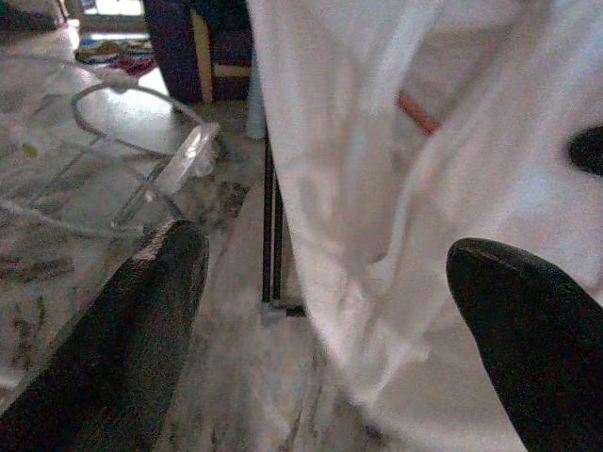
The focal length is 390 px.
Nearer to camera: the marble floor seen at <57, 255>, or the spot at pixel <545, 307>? the spot at pixel <545, 307>
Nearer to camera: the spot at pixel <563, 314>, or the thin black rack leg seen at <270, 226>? the spot at pixel <563, 314>
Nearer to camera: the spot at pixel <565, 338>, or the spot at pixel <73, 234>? the spot at pixel <565, 338>
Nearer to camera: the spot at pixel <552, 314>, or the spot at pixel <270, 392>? the spot at pixel <552, 314>
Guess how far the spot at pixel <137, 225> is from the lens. around 101.1 centimeters
